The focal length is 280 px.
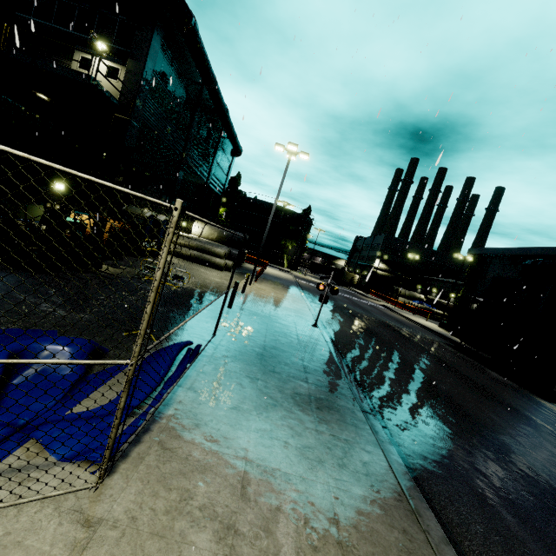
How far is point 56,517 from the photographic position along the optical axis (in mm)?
2539

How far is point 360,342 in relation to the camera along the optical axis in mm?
14531

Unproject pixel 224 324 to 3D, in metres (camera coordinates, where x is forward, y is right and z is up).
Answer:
(9.52, -1.83, -1.59)

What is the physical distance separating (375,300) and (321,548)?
179ft

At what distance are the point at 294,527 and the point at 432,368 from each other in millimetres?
13265

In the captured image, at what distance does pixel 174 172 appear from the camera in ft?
75.8

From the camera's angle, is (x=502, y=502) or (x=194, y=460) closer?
(x=194, y=460)

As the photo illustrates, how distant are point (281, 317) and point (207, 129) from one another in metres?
22.9

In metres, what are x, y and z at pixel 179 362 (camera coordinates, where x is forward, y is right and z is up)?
(5.98, -2.12, -1.82)

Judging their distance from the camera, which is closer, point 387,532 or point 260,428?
point 387,532

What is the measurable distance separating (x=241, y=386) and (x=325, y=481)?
2448mm

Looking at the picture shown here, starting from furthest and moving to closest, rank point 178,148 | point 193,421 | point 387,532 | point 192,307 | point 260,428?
point 178,148 → point 192,307 → point 260,428 → point 193,421 → point 387,532

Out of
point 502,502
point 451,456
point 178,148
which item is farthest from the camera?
point 178,148

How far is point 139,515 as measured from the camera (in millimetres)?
2775

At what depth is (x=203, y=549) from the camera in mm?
2662

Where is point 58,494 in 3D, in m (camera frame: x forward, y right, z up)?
(2.70, -2.13, -2.10)

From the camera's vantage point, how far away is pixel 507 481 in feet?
19.7

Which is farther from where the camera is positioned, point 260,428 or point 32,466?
point 260,428

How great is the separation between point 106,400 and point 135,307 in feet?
16.8

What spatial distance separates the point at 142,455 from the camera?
11.3 ft

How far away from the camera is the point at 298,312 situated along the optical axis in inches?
625

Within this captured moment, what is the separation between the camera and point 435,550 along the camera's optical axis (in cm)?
344

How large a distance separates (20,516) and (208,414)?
2.43m
